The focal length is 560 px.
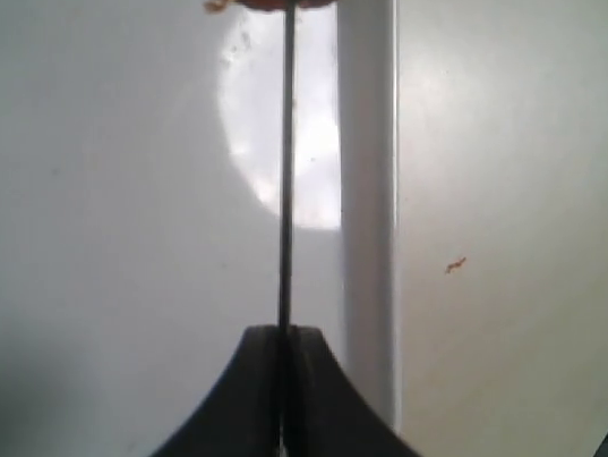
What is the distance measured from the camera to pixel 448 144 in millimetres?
228

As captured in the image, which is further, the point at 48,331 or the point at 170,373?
the point at 170,373

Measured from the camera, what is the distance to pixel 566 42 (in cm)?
31.0

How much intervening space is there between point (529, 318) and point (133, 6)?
278mm

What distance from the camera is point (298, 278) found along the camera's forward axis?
0.554ft

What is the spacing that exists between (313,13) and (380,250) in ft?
0.265

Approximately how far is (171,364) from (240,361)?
4.7 cm

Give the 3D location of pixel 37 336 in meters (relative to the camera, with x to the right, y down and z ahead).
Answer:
(-0.054, 0.022, 0.112)

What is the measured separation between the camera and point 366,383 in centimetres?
20.0

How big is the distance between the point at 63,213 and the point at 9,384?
0.115ft

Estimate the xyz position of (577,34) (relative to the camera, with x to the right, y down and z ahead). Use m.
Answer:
(0.153, -0.109, 0.320)

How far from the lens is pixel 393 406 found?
0.217 metres

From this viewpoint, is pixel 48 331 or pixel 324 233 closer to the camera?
pixel 48 331

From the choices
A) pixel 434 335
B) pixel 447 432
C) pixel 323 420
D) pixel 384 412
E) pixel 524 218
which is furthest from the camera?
pixel 524 218

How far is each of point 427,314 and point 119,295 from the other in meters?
0.144

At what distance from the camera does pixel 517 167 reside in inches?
11.13

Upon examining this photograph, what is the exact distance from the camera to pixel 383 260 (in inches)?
7.68

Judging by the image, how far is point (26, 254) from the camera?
0.108 m

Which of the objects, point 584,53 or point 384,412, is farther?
point 584,53

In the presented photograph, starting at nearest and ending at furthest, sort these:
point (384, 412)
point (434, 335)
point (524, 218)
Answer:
1. point (384, 412)
2. point (434, 335)
3. point (524, 218)

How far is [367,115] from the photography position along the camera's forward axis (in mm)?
181

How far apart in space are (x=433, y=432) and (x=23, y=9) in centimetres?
22.8

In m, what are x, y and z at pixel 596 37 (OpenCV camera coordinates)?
(0.175, -0.115, 0.344)
